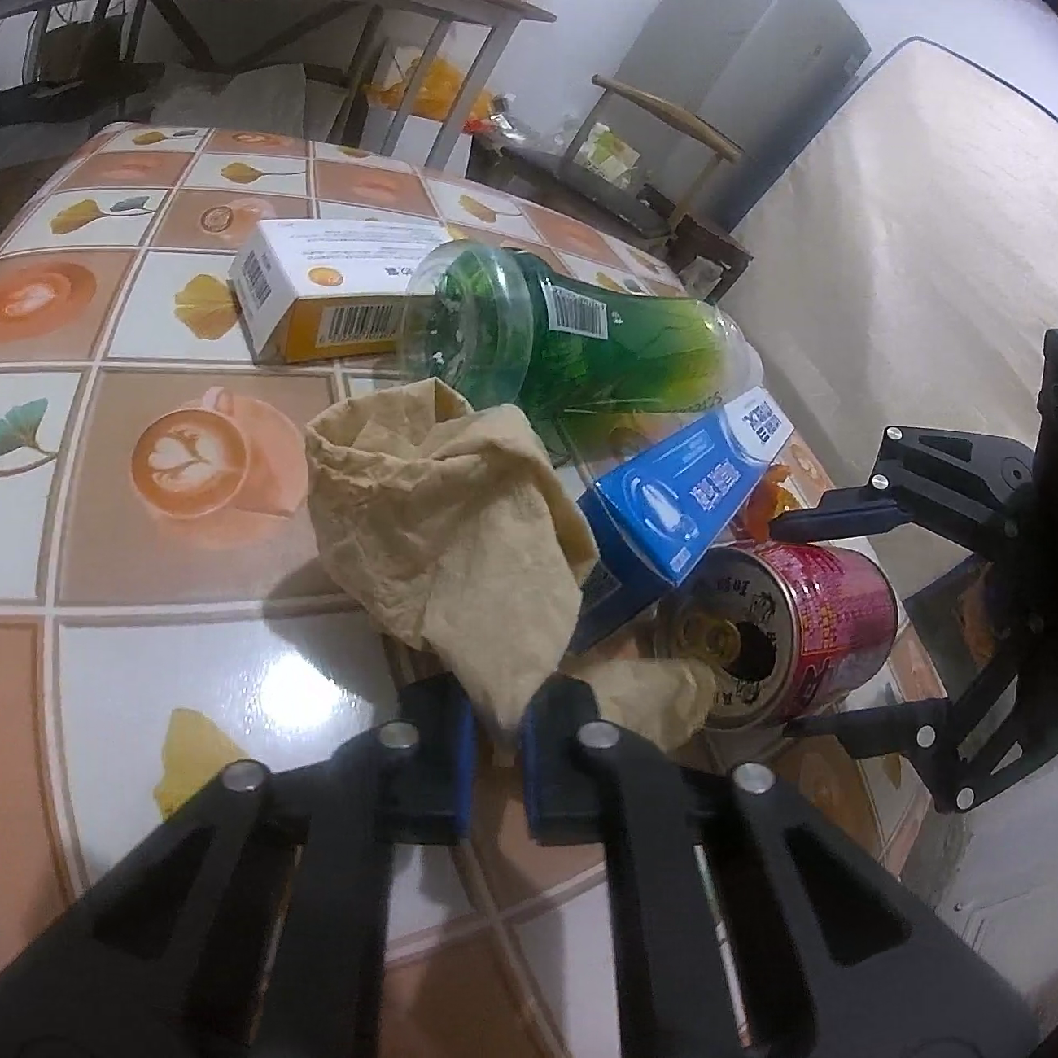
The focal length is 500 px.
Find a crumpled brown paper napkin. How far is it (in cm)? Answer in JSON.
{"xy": [453, 530], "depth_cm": 9.8}
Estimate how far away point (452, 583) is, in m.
0.096
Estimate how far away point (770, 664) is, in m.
0.125
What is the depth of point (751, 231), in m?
1.486
